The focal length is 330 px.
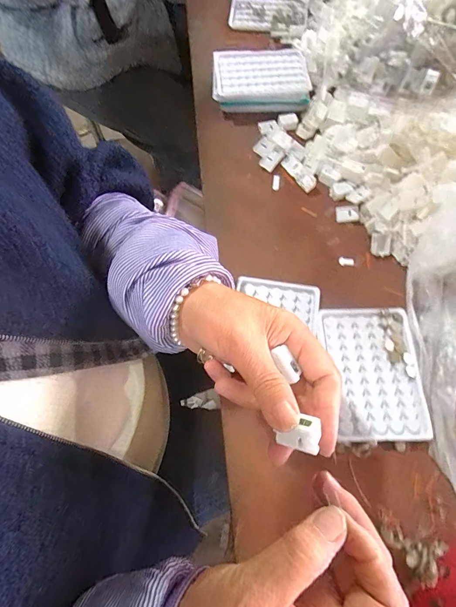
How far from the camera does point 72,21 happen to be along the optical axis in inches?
27.51

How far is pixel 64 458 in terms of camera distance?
0.247 m

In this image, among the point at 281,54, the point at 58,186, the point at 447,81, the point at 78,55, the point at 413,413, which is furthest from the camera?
the point at 78,55

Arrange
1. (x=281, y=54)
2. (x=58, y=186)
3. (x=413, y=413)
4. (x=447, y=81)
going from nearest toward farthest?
(x=58, y=186), (x=413, y=413), (x=447, y=81), (x=281, y=54)

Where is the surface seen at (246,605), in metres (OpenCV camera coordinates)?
(0.009, 0.145, 0.158)

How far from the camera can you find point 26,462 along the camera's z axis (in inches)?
8.66

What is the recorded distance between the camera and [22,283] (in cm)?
22.3

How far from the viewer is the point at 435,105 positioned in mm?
369

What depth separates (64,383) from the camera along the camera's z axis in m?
0.268

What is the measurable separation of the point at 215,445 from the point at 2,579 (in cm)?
36.4

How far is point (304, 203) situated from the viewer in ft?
1.416

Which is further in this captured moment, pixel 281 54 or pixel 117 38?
pixel 117 38

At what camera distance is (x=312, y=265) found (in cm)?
40.3

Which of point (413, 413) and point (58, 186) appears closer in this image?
point (58, 186)

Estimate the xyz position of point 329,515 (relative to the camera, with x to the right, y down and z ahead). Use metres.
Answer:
(0.056, 0.118, 0.183)

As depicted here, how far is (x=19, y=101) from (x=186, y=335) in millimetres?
249

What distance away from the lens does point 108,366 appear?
0.321 meters

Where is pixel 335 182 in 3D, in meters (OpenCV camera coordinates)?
(0.141, -0.158, 0.431)

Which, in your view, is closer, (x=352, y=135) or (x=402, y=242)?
(x=402, y=242)

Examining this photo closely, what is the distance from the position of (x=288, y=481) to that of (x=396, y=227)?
0.994ft

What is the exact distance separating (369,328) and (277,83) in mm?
365

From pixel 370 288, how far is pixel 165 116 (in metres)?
0.725

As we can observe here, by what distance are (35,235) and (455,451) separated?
1.291 feet
